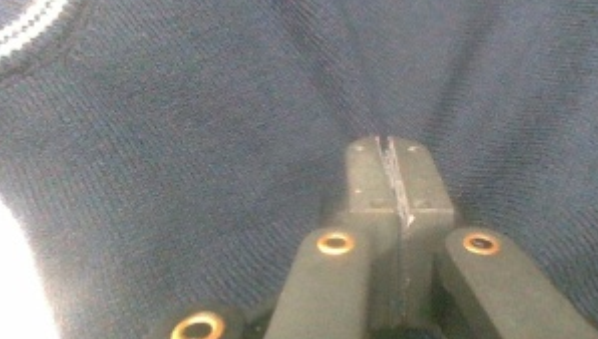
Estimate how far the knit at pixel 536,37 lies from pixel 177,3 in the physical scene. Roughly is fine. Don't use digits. thirteen centimetres
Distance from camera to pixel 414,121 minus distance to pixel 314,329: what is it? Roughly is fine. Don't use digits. eight centimetres
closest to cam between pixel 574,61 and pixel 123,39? pixel 123,39
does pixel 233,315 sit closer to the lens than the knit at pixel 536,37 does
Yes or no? yes
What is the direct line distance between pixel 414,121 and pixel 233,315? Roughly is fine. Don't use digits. ten centimetres
